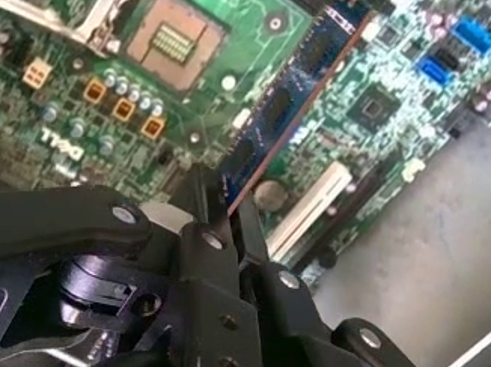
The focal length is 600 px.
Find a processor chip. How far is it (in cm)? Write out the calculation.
Position in the image: (176, 39)
Edge pixels: (152, 73), (196, 9)
Size in pixels = √((196 - 152)² + (73 - 9)²) = 78 px
Real size ≈ 4.0 cm
Distance = focal length · real size / size in pixels = 600 · 4.0 / 78 = 30.8 cm
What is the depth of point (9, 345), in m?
0.097
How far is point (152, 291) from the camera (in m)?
0.116
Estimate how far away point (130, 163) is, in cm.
34.8
